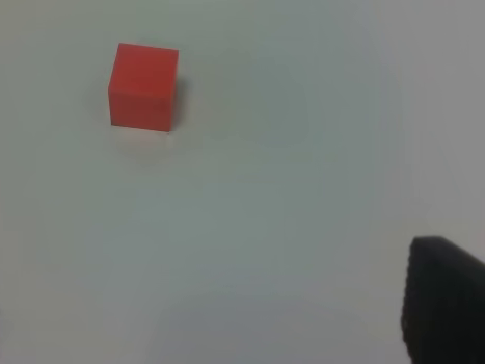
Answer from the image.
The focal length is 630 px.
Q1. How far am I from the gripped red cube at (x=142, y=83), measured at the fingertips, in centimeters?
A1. 27.0

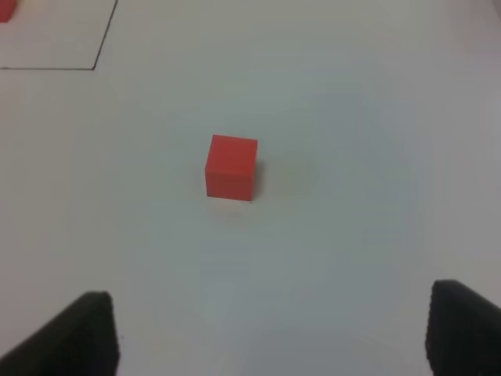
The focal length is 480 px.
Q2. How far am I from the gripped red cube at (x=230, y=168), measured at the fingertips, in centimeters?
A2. 26.8

